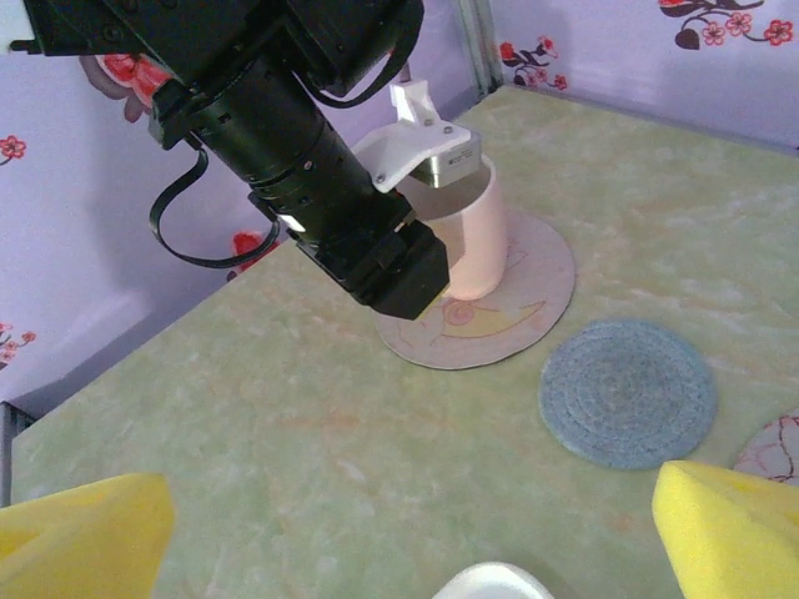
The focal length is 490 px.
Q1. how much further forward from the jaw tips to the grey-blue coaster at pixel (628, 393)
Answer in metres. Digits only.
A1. 0.188

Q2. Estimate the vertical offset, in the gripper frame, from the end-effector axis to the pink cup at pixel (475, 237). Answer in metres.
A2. 0.032 down

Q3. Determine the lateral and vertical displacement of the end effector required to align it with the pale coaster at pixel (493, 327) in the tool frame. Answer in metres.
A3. 0.069 right and 0.108 down

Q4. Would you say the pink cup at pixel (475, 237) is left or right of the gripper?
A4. right

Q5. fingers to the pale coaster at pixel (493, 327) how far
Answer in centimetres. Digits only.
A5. 29.9

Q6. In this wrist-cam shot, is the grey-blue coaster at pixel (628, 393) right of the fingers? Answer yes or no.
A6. yes

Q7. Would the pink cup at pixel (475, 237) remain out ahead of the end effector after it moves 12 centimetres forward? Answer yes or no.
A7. yes

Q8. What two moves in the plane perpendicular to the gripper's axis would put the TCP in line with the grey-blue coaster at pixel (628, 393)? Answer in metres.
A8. 0.143 right and 0.112 down

